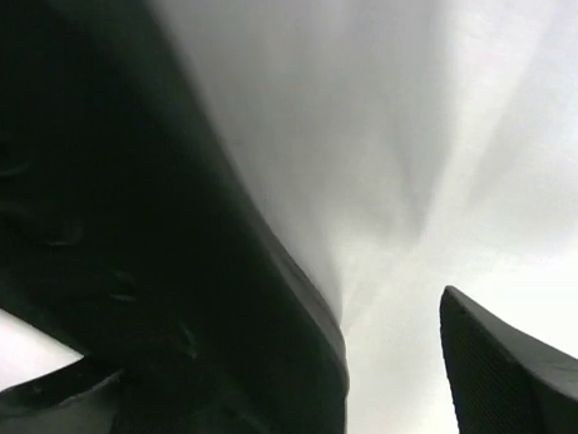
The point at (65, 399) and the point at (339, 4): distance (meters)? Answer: Estimated: 0.093 m.
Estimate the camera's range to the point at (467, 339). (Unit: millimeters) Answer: Estimated at 110 mm.
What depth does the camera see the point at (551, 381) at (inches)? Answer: It's 2.8 in away.
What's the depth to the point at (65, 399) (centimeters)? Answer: That's 7.0 cm.
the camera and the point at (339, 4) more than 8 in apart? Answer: no
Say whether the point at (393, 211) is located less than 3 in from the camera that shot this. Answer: no
